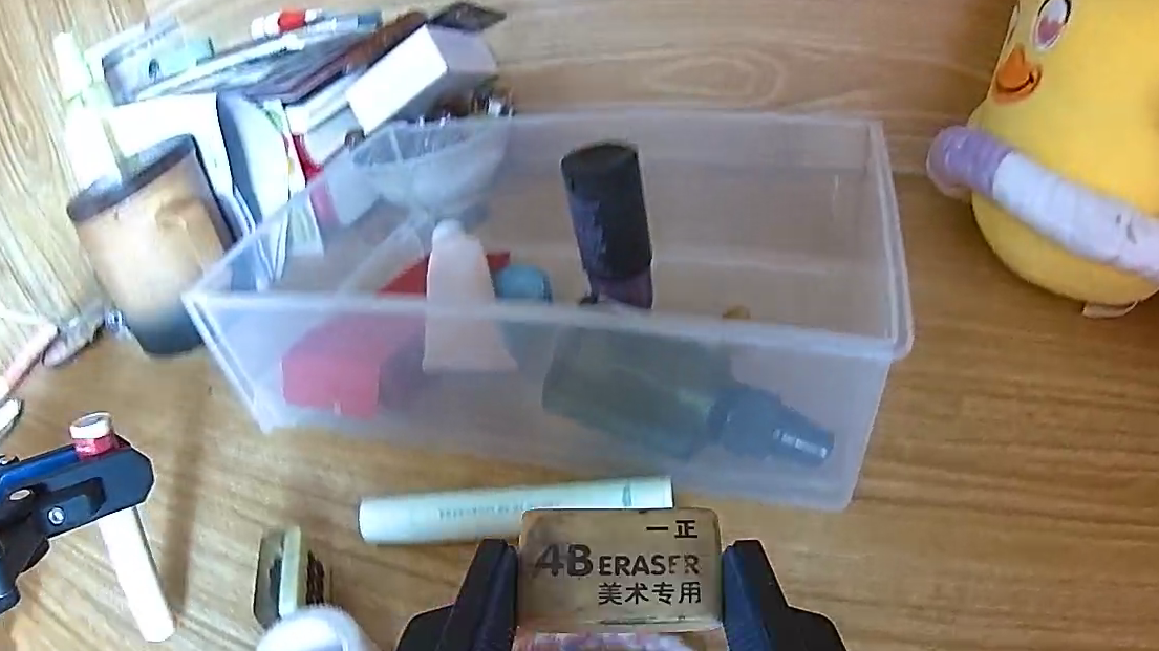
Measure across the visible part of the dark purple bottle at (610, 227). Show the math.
True size ≈ 2.5 cm
Edge pixels: (575, 233), (647, 222)
Size in pixels = √((647 − 575)² + (233 − 222)²) = 73 px
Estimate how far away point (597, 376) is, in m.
0.186
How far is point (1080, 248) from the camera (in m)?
0.187
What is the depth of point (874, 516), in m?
0.198
